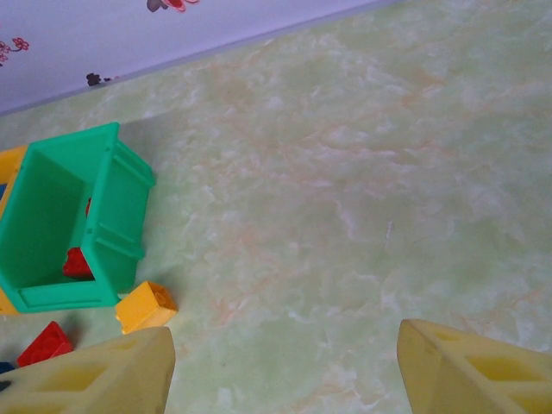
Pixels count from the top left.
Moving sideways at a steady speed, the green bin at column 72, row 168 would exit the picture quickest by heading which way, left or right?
left
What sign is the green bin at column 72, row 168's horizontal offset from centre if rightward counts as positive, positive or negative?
negative
